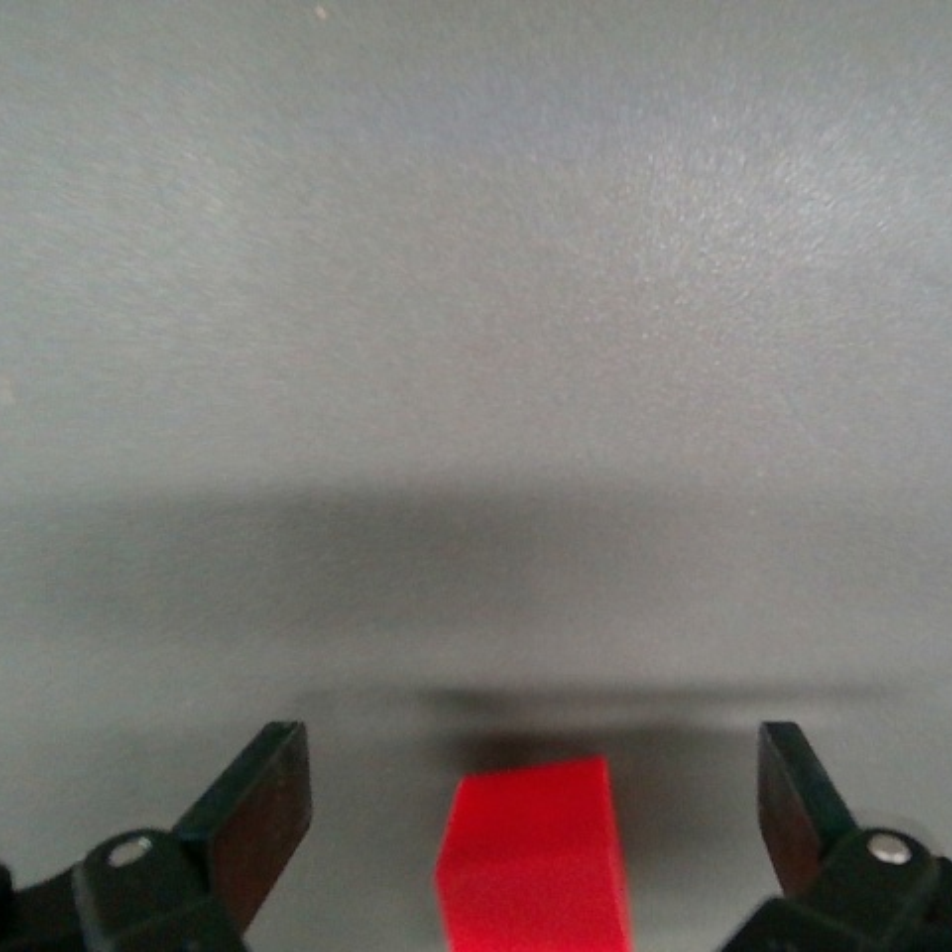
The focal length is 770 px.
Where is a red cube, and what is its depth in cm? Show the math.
Pixel: (534, 863)
Edges: (435, 871), (620, 852)
Span in the image = √((620 − 435)² + (871 − 852)²) = 186 px
Actual span ≈ 3.5 cm
Depth = focal length × actual span ÷ span in the image = 770 × 3.5 ÷ 186 = 14.5 cm
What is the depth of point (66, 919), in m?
0.099
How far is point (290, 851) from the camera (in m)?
0.142
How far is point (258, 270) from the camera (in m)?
0.164
